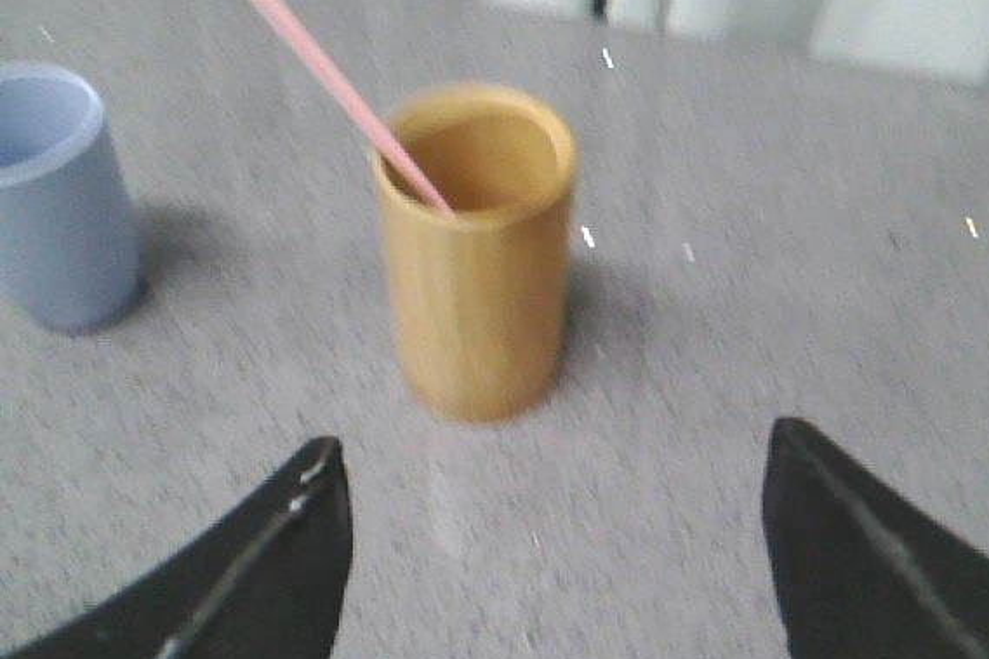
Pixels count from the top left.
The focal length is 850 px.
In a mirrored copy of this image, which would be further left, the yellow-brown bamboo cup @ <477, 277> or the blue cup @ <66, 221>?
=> The yellow-brown bamboo cup
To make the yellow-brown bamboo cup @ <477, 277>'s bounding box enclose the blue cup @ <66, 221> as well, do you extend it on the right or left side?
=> Left
